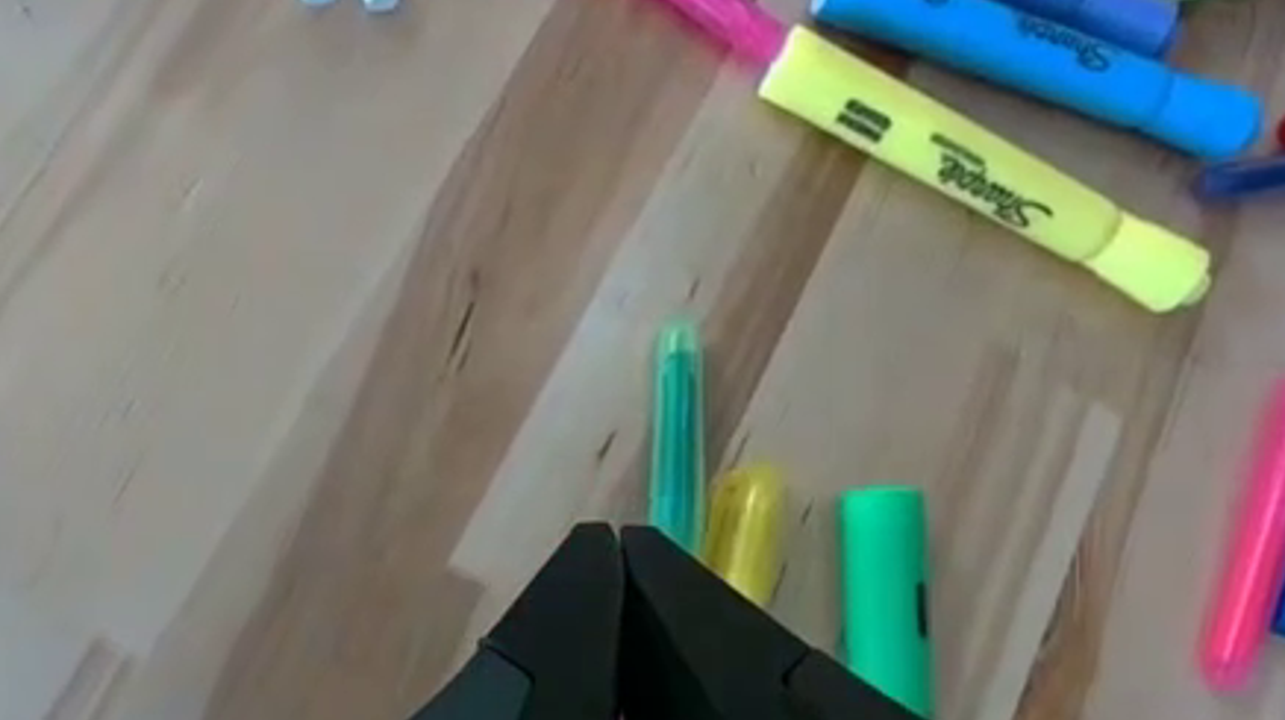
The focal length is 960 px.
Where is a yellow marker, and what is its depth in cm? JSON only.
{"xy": [745, 527], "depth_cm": 21.3}
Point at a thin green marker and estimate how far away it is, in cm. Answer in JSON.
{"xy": [677, 433], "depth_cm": 21.5}
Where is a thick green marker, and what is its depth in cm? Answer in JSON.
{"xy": [883, 589], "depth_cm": 20.9}
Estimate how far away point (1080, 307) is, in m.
0.243
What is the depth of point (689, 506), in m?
0.213
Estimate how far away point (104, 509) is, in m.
0.199
